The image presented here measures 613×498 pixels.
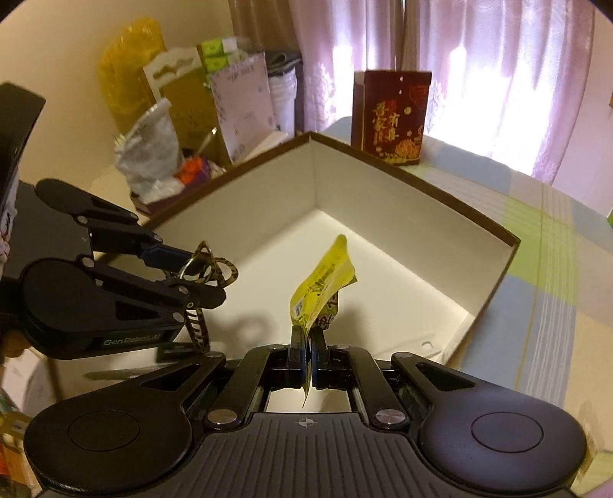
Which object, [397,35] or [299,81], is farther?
[299,81]

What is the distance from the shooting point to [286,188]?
1.071 feet

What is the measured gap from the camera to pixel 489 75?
2.810 feet

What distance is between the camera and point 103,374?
24.7 cm

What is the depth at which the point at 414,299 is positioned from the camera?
0.934 ft

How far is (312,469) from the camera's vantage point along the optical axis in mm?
41

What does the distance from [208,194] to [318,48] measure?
4.637 feet

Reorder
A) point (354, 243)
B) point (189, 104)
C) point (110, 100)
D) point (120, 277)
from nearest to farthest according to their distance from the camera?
point (120, 277) < point (354, 243) < point (189, 104) < point (110, 100)

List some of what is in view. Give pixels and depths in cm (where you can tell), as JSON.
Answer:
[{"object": "clip", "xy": [215, 268], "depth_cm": 20.0}, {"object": "box", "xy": [395, 115], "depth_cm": 35.5}, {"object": "yellow snack packet", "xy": [326, 284]}]

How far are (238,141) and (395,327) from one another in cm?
102.1

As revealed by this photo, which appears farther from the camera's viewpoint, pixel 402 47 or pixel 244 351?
pixel 402 47

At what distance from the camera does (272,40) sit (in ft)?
4.20

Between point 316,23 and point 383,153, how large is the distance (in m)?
1.23

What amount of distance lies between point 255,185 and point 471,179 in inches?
14.22

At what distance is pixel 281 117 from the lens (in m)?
1.31

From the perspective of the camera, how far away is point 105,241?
0.15 metres

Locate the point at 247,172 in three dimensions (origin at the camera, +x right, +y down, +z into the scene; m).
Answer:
(-0.058, -0.093, 0.278)

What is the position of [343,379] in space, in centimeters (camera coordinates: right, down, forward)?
(1.3, 3.9, 9.1)
